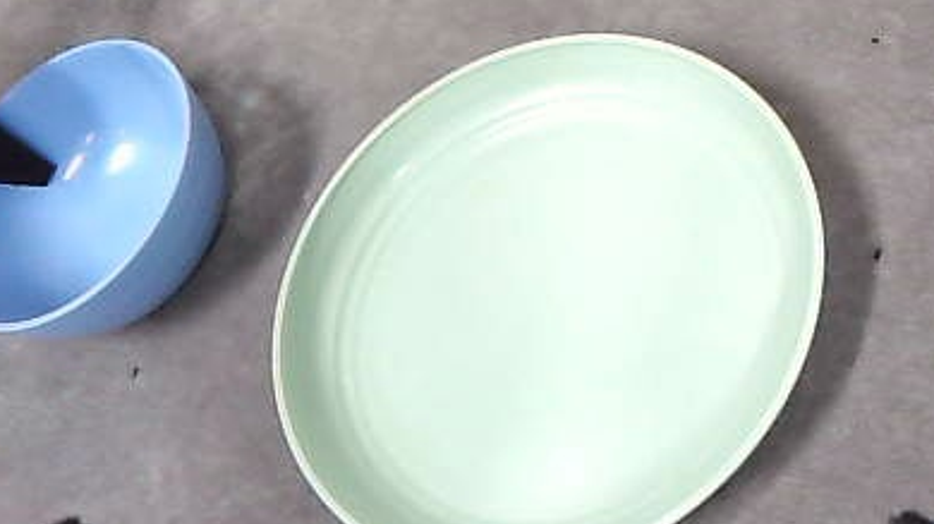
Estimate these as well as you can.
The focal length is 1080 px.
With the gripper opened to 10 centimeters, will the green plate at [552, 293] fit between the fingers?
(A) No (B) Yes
(A)
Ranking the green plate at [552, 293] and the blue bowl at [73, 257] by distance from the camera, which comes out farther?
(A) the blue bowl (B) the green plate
(A)
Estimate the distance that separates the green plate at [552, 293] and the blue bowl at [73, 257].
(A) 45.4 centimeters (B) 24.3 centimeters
(B)
